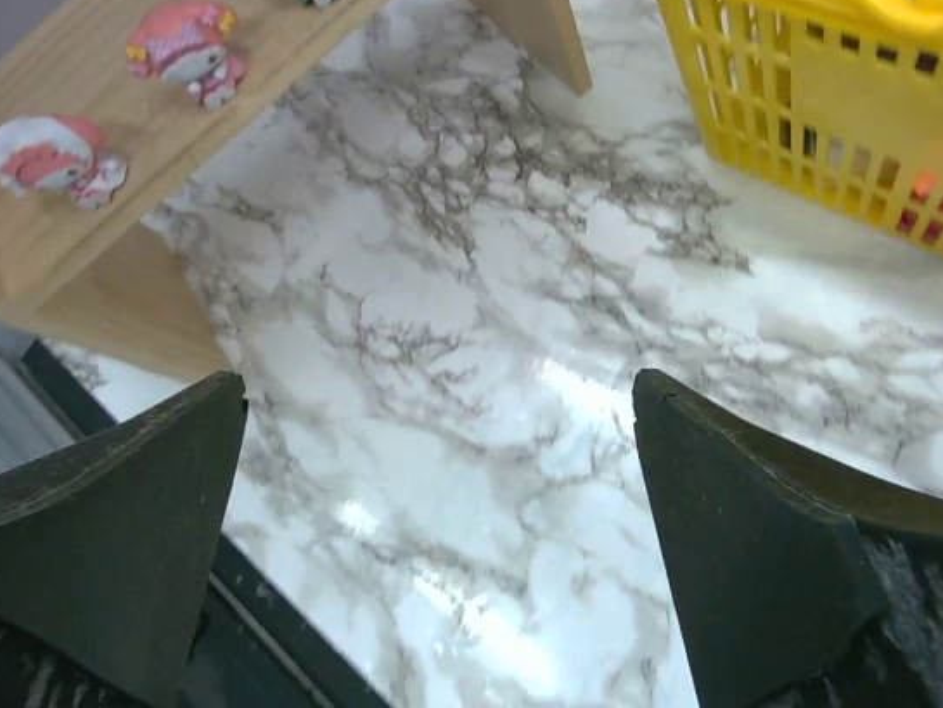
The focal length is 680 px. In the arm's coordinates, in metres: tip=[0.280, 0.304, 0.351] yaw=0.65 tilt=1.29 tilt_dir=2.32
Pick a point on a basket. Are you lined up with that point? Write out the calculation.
Basket: at (860, 94)
Going straight down, the gripper lands at: (623, 518)
Error right in the picture ≈ 0.147 m
Error up in the picture ≈ 0.168 m
Picture right, in the arm's axes = (cos(yaw), sin(yaw)) = (cos(0.65), sin(0.65)) = (0.796, 0.605)
Picture up, in the arm's axes = (-sin(yaw), cos(yaw)) = (-0.605, 0.796)
Move = error right × picture right + error up × picture up = 0.147 × (0.796, 0.605) + 0.168 × (-0.605, 0.796) = (0.015, 0.223) m
New position = tip + move = (0.280, 0.304) + (0.015, 0.223) = (0.295, 0.527) m
Distance to move = √(0.015² + 0.223²) = 0.224 m
Lined up (within 0.02 m)? 0.224 ≥ 0.02, so no
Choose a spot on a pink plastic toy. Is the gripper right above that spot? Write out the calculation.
Pink plastic toy: at (49, 153)
Going straight down, the gripper lands at: (623, 518)
Error right in the picture ≈ -0.243 m
Error up in the picture ≈ 0.167 m
Picture right, in the arm's axes = (cos(yaw), sin(yaw)) = (cos(0.65), sin(0.65)) = (0.796, 0.605)
Picture up, in the arm's axes = (-sin(yaw), cos(yaw)) = (-0.605, 0.796)
Move = error right × picture right + error up × picture up = -0.243 × (0.796, 0.605) + 0.167 × (-0.605, 0.796) = (-0.294, -0.014) m
New position = tip + move = (0.280, 0.304) + (-0.294, -0.014) = (-0.014, 0.290) m
Distance to move = √((-0.294)² + (-0.014)²) = 0.294 m
Lined up (within 0.02 m)? 0.294 ≥ 0.02, so no
